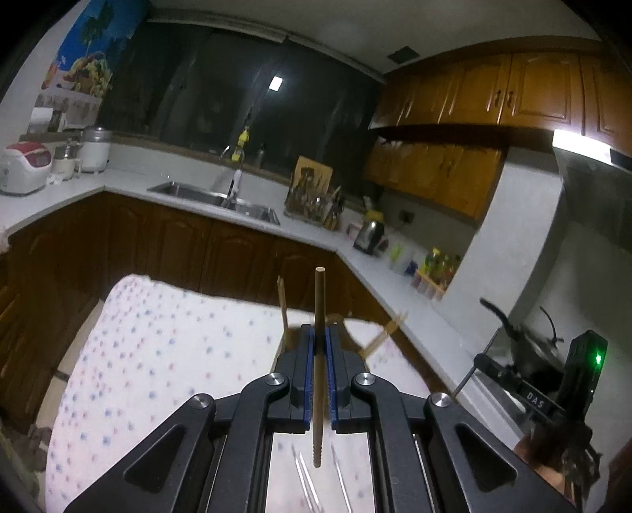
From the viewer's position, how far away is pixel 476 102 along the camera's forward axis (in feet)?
2.551

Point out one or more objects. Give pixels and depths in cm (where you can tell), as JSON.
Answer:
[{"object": "utensil rack", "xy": [316, 205], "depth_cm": 168.8}, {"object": "dotted white cloth", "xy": [166, 347], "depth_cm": 38.1}, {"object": "kettle", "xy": [369, 233], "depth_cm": 151.8}, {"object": "wooden holder", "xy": [290, 336]}, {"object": "white L-shaped counter", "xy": [126, 182], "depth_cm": 105.1}, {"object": "sink", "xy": [213, 199]}]

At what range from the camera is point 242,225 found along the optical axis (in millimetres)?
1228

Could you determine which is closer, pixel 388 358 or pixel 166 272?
pixel 388 358

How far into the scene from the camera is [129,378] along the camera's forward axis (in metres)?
0.280

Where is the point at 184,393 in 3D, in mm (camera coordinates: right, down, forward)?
(-224, 204, 319)

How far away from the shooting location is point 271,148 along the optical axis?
1698 mm

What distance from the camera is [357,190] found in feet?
6.675

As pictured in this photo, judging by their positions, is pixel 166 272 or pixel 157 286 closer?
pixel 157 286

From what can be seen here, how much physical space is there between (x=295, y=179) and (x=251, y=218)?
1.567 feet

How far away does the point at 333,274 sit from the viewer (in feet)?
4.621

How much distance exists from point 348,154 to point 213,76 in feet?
4.395

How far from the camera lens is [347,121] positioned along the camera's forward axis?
1770 mm

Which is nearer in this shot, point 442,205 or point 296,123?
point 442,205

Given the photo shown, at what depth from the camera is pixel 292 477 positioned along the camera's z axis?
0.259 meters

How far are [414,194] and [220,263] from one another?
3.912 ft

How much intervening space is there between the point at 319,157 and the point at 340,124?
1.142 feet

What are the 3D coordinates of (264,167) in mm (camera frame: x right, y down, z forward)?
(-430, -794, 1739)
